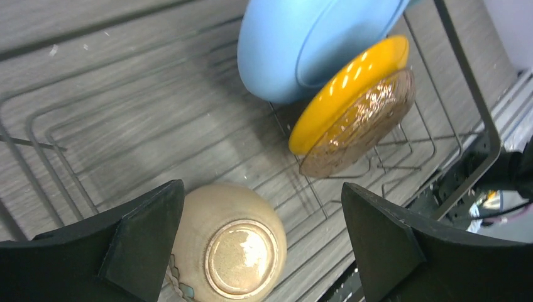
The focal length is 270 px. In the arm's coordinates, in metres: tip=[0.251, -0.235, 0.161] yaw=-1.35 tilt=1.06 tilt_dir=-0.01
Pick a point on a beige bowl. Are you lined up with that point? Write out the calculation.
Beige bowl: pixel (230, 243)
Going straight down, the gripper lands at: (225, 186)
Gap right in the picture ≈ 0.002 m
Gap up in the picture ≈ -0.042 m
Picture right, in the arm's axes = (cos(yaw), sin(yaw)) = (cos(-1.35), sin(-1.35)) = (0.219, -0.976)
Picture up, in the arm's axes = (-sin(yaw), cos(yaw)) = (0.976, 0.219)
Move = gap right × picture right + gap up × picture up = 0.002 × (0.219, -0.976) + (-0.042) × (0.976, 0.219) = (-0.041, -0.011) m
Goal = tip + move = (0.251, -0.235) + (-0.041, -0.011) = (0.210, -0.246) m
Length of the move = √((-0.041)² + (-0.011)²) = 0.042 m
Lined up (within 0.02 m)? 0.042 ≥ 0.02, so no
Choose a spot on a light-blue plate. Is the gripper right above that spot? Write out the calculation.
Light-blue plate: pixel (302, 36)
Going straight down, the gripper lands at: (225, 186)
Gap right in the picture ≈ 0.038 m
Gap up in the picture ≈ 0.106 m
Picture right, in the arm's axes = (cos(yaw), sin(yaw)) = (cos(-1.35), sin(-1.35)) = (0.219, -0.976)
Picture up, in the arm's axes = (-sin(yaw), cos(yaw)) = (0.976, 0.219)
Move = gap right × picture right + gap up × picture up = 0.038 × (0.219, -0.976) + 0.106 × (0.976, 0.219) = (0.112, -0.014) m
Goal = tip + move = (0.251, -0.235) + (0.112, -0.014) = (0.363, -0.249) m
Length of the move = √(0.112² + (-0.014)²) = 0.113 m
Lined up (within 0.02 m)? 0.113 ≥ 0.02, so no
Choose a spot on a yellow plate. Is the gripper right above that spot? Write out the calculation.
Yellow plate: pixel (383, 59)
Going straight down, the gripper lands at: (225, 186)
Gap right in the picture ≈ 0.112 m
Gap up in the picture ≈ 0.102 m
Picture right, in the arm's axes = (cos(yaw), sin(yaw)) = (cos(-1.35), sin(-1.35)) = (0.219, -0.976)
Picture up, in the arm's axes = (-sin(yaw), cos(yaw)) = (0.976, 0.219)
Move = gap right × picture right + gap up × picture up = 0.112 × (0.219, -0.976) + 0.102 × (0.976, 0.219) = (0.124, -0.087) m
Goal = tip + move = (0.251, -0.235) + (0.124, -0.087) = (0.375, -0.322) m
Length of the move = √(0.124² + (-0.087)²) = 0.151 m
Lined up (within 0.02 m)? 0.151 ≥ 0.02, so no
